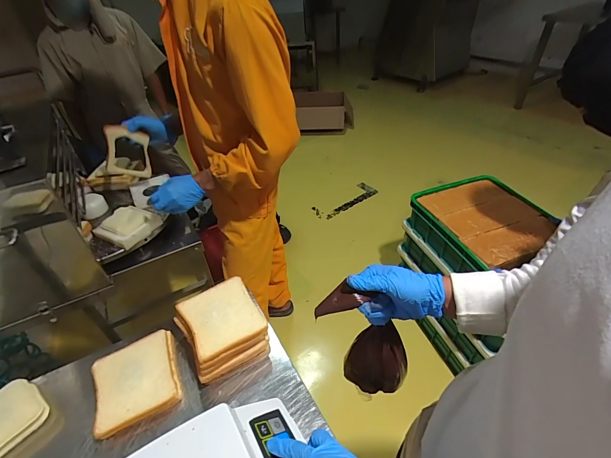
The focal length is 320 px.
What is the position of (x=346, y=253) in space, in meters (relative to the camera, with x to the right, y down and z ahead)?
(0.288, 0.170, 2.225)

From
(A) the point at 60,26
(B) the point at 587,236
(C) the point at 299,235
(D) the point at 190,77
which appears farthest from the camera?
(C) the point at 299,235

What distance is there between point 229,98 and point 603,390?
818 millimetres

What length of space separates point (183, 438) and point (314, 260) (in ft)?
5.73

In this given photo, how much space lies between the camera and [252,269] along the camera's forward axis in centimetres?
109.0

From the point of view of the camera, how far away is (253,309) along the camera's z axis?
22.45 inches

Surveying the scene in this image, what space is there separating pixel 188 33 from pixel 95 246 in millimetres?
601

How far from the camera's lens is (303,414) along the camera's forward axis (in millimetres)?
502

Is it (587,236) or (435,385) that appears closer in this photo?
(587,236)

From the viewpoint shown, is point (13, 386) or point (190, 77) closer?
point (13, 386)

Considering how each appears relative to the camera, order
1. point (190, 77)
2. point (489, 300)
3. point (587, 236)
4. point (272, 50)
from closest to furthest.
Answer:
1. point (587, 236)
2. point (489, 300)
3. point (272, 50)
4. point (190, 77)

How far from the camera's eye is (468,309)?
1.321ft

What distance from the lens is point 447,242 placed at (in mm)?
1155

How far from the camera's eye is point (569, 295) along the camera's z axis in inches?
8.36

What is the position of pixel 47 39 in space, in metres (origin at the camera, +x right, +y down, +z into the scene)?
(-1.020, -0.752, 1.255)

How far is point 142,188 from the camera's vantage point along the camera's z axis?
3.432 feet

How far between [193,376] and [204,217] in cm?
117.3

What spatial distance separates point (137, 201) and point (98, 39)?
2.859 feet

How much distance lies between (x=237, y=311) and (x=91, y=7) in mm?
1436

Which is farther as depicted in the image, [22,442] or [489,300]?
[22,442]

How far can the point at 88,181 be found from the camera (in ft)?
3.46

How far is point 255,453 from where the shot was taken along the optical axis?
0.38 m

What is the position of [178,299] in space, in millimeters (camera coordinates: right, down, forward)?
(-595, 332, 1486)
